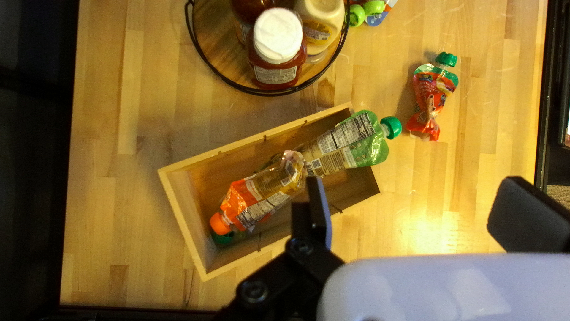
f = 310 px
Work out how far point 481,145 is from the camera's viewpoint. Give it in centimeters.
Maybe 52 cm.

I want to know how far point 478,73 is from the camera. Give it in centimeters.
Roughly 52 cm from the viewpoint.

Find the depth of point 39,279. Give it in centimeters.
63 cm from the camera.

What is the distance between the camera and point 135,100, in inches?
The camera is 19 in from point 135,100.

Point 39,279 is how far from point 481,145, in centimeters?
Around 88 cm, point to point.

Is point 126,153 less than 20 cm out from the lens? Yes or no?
No

